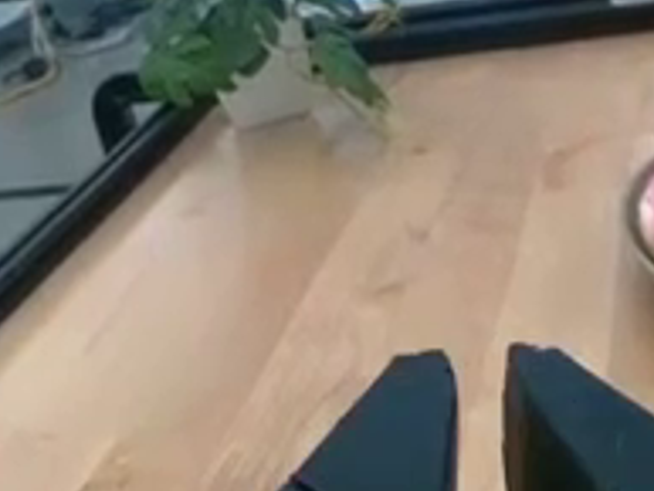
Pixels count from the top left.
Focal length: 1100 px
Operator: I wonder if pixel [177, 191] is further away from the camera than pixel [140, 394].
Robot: Yes
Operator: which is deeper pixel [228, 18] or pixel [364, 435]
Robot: pixel [228, 18]
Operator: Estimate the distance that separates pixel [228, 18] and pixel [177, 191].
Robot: Straight line: 0.116 m.
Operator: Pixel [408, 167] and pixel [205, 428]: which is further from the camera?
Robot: Pixel [408, 167] is deeper.
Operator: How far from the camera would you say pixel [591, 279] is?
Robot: Somewhere near 0.464 m.
